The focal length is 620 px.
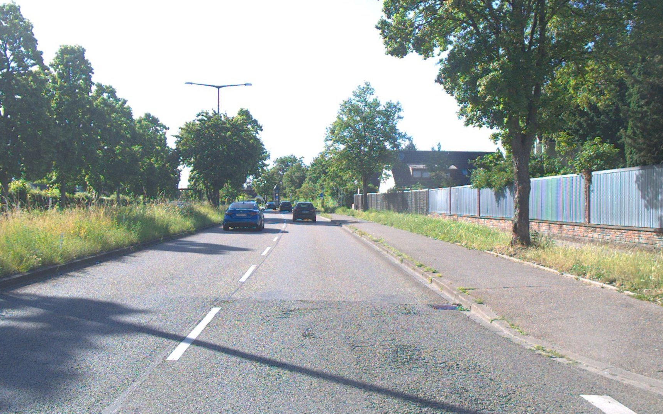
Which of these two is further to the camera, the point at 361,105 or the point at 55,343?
the point at 361,105

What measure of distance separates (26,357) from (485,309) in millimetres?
6018

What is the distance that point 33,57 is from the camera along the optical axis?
44.7 m

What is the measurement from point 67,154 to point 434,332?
53310 millimetres

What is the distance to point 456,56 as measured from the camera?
54.7ft

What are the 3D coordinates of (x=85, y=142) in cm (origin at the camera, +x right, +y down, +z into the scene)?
(-2306, -578, 5812)

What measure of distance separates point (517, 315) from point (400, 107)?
5250 cm

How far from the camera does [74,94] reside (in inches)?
2184

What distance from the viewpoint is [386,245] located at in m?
21.3

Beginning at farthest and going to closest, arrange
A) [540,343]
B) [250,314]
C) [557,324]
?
[250,314]
[557,324]
[540,343]

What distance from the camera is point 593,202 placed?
20.0m

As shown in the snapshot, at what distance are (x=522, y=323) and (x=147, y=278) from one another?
7.36 m

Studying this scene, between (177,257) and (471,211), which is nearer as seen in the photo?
(177,257)

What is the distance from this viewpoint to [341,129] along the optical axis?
56239 mm

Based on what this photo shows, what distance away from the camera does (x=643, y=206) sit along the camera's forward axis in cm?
1701

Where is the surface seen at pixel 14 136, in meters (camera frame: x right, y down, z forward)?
(-22.89, -4.84, 44.63)

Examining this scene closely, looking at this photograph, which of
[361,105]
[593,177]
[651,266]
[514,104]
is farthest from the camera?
[361,105]

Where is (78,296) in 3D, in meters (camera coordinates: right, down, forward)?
(-4.04, 1.36, 9.91)

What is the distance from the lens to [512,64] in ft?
46.2

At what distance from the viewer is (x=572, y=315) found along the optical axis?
8.36 m

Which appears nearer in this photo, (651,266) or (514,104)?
(651,266)

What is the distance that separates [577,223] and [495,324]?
46.0 feet

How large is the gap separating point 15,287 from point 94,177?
176 ft
